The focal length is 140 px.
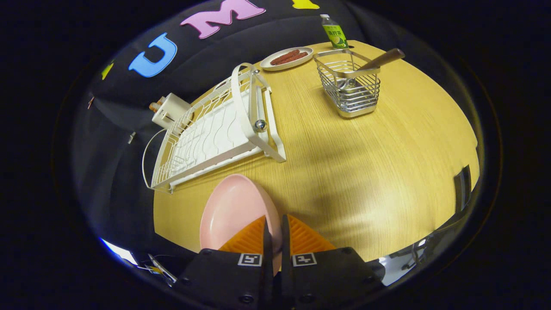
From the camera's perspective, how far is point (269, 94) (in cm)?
29.3

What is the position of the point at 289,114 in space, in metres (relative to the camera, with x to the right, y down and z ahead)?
(0.020, -0.103, 0.263)

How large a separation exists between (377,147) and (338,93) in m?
0.101

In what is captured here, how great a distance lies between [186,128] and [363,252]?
64.8 centimetres

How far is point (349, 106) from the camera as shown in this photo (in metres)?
0.180

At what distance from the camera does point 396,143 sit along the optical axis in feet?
0.497

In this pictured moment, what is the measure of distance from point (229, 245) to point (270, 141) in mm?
196

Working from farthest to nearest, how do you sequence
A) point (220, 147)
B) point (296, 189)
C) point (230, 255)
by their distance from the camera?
point (220, 147) → point (296, 189) → point (230, 255)

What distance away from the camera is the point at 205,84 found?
59.0cm

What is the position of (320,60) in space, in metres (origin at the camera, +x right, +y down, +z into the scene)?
(0.129, -0.357, 0.313)

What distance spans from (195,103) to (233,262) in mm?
773

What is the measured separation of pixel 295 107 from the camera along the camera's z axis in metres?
0.264

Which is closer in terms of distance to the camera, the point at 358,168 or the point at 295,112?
the point at 358,168

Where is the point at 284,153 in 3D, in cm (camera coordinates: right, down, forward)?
(0.8, -1.4, 22.1)

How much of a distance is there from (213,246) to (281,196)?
0.159 meters

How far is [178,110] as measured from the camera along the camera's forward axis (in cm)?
41.8

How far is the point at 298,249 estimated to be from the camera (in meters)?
0.079

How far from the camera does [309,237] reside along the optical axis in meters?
0.094

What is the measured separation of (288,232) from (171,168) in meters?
0.450

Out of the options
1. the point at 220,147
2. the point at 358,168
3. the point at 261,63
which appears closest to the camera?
the point at 358,168

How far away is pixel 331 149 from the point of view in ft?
0.643

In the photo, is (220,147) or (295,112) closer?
(295,112)
